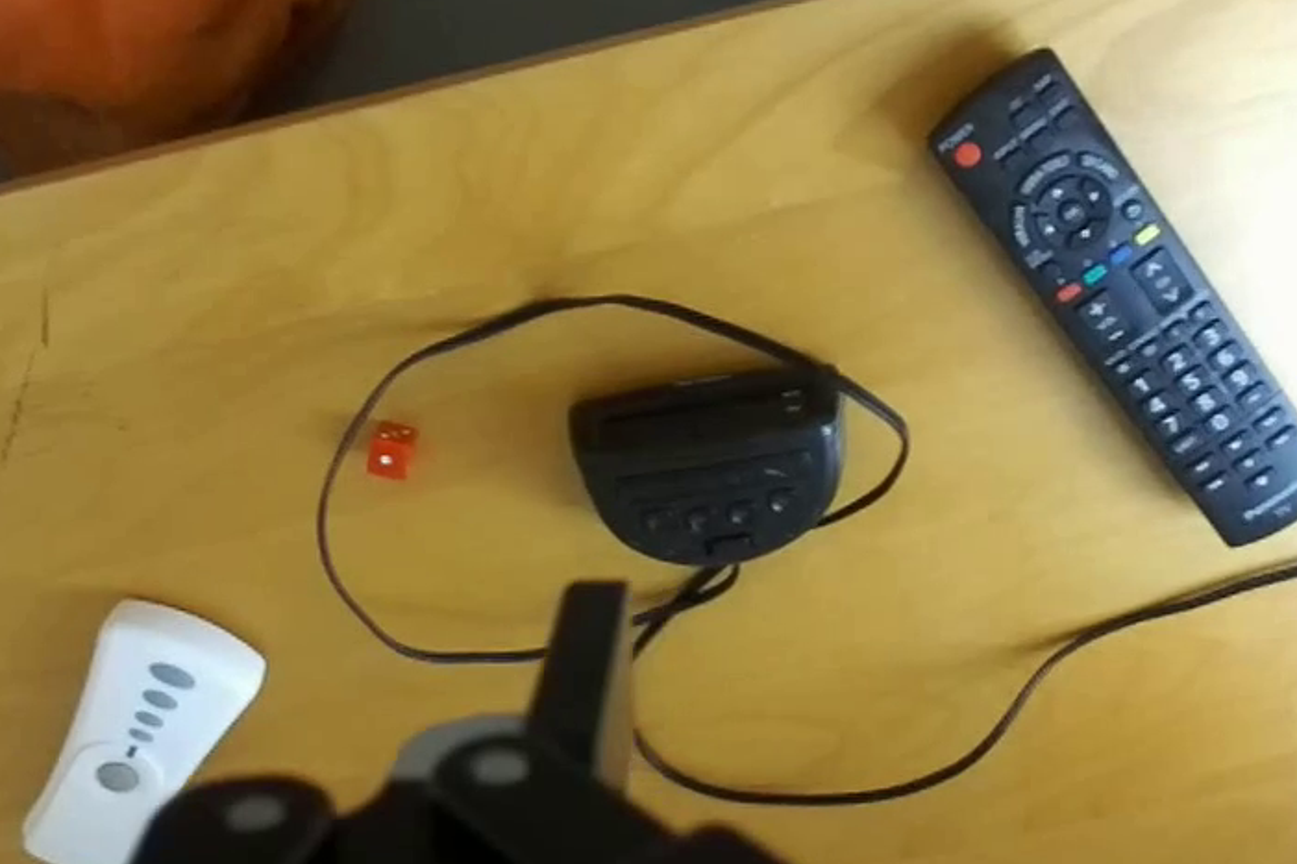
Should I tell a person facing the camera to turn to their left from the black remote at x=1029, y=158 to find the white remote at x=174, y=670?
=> no
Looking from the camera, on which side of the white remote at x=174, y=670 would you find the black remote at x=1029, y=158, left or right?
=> right
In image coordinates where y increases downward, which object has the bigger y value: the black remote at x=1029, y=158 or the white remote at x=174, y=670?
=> the white remote
